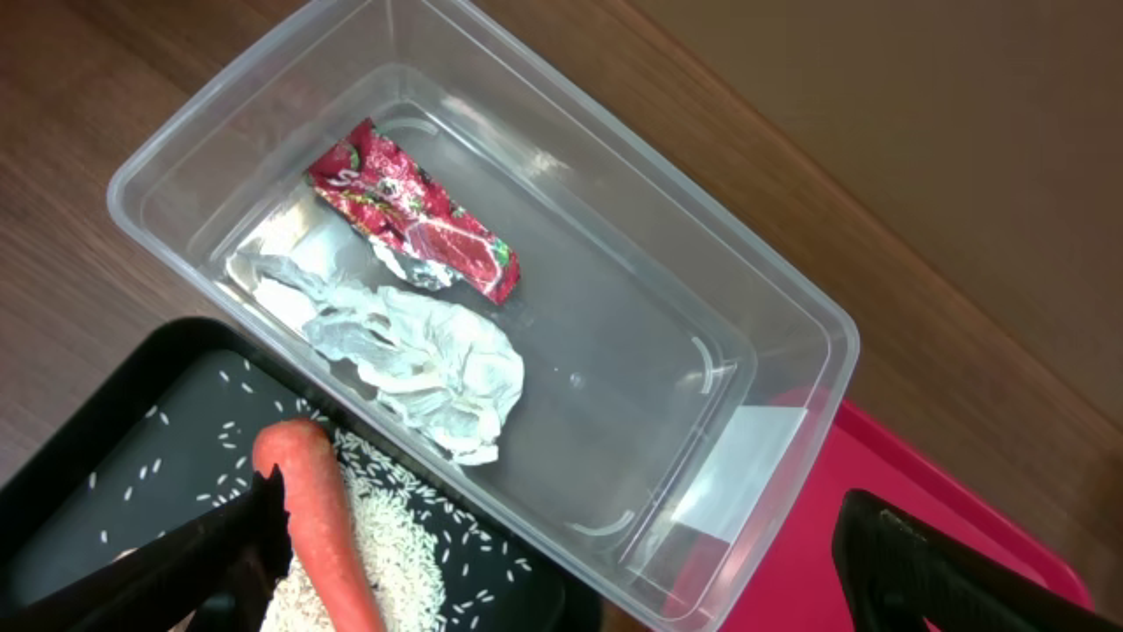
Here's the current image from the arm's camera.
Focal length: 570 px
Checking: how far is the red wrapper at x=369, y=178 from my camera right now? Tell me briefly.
The distance from the camera to the red wrapper at x=369, y=178 is 34.5 centimetres.
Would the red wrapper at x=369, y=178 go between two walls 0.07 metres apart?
yes
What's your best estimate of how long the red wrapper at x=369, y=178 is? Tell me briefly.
The real-world length of the red wrapper at x=369, y=178 comes to approximately 13.8 centimetres.
